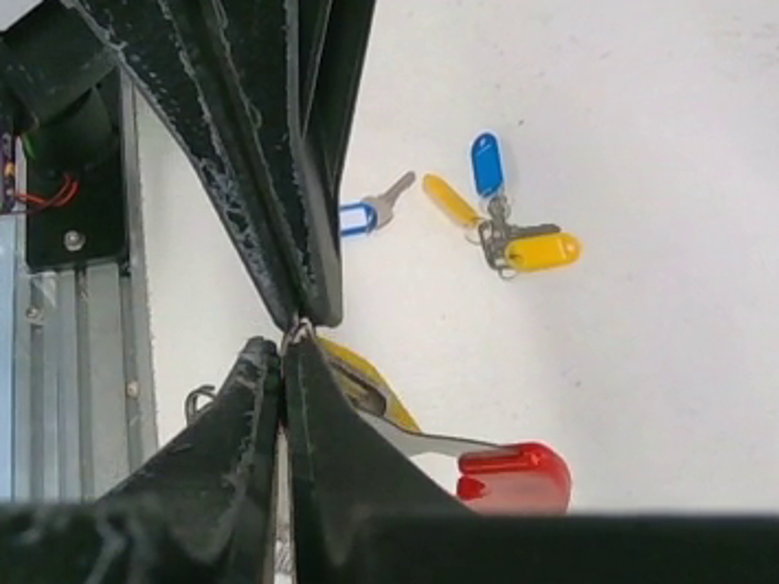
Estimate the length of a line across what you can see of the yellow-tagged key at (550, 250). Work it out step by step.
Physical size ≈ 4.6 cm
Edges: (508, 258), (579, 245)
Size in the image = √((579 - 508)² + (258 - 245)²) = 72 px
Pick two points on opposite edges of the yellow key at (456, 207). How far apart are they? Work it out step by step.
Physical size ≈ 4.8 cm
Edges: (425, 176), (474, 225)
Size in the image = √((474 - 425)² + (225 - 176)²) = 69 px
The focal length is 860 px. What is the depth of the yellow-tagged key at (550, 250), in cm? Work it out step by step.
Distance = focal length · physical size / size in the image = 860 · 4.6 / 72 = 54.9 cm
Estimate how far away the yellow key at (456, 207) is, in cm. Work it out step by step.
Distance = focal length · physical size / size in the image = 860 · 4.8 / 69 = 59.8 cm
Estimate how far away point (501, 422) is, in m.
0.497
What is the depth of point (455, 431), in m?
0.498
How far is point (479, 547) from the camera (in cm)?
3.3
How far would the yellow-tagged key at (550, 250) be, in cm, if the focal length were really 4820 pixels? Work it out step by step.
Distance = focal length · physical size / size in the image = 4820 · 4.6 / 72 = 307.9 cm
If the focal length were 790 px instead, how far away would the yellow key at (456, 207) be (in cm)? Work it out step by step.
Distance = focal length · physical size / size in the image = 790 · 4.8 / 69 = 55.0 cm
